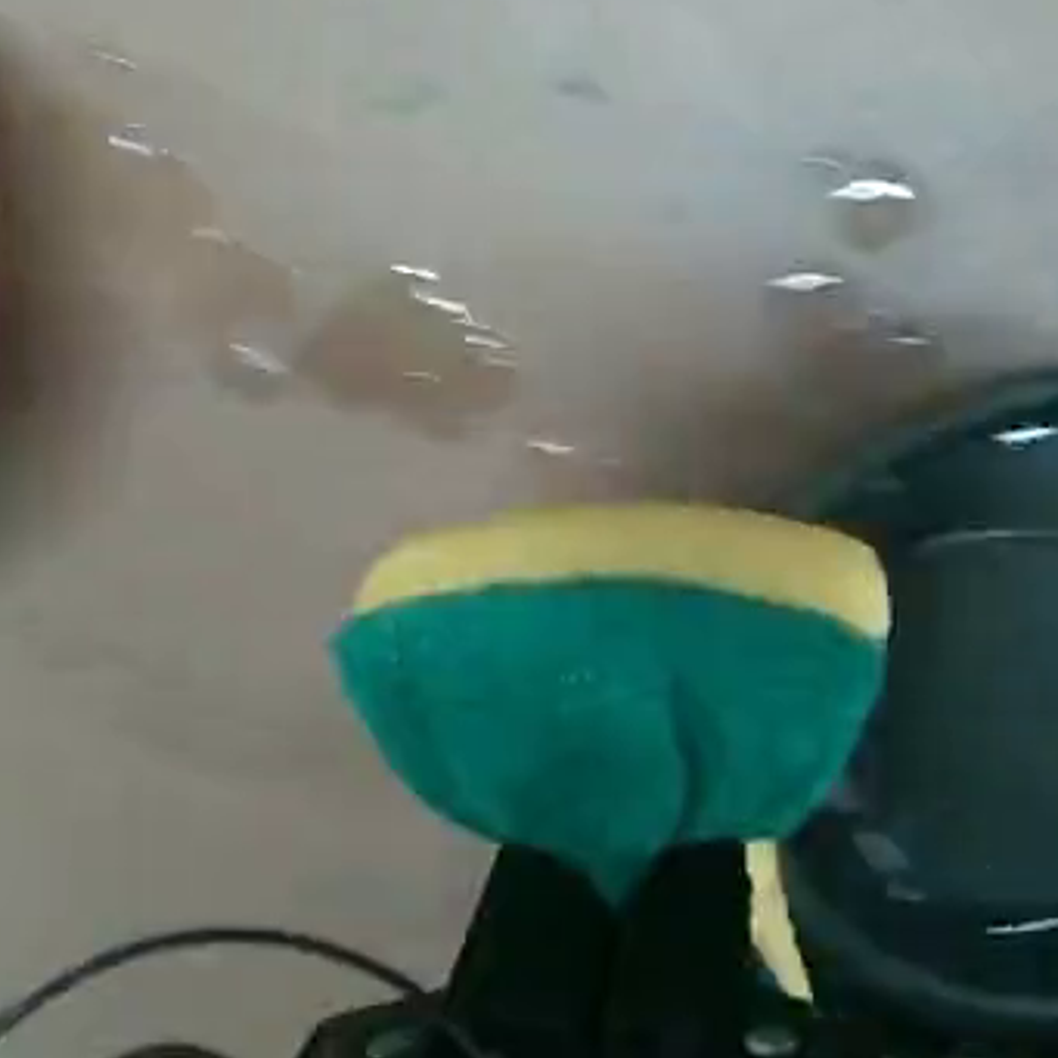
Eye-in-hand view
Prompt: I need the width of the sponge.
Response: Looks like 0.062 metres.

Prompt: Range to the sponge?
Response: It's 0.138 metres away.

